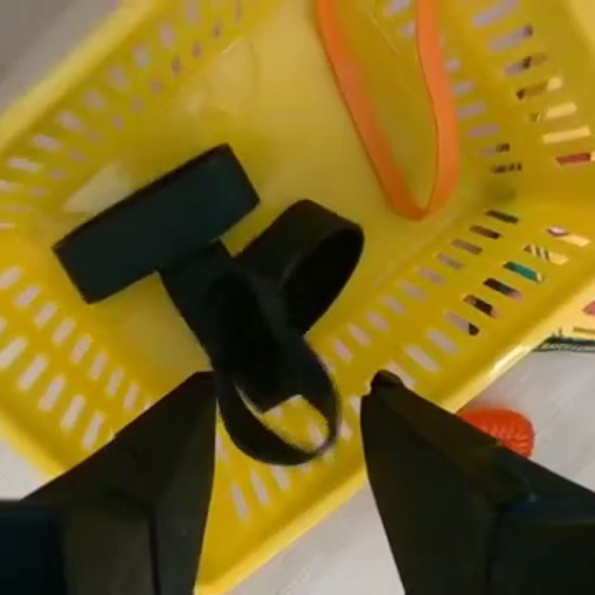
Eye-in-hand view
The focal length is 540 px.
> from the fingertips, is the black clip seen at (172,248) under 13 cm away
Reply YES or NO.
YES
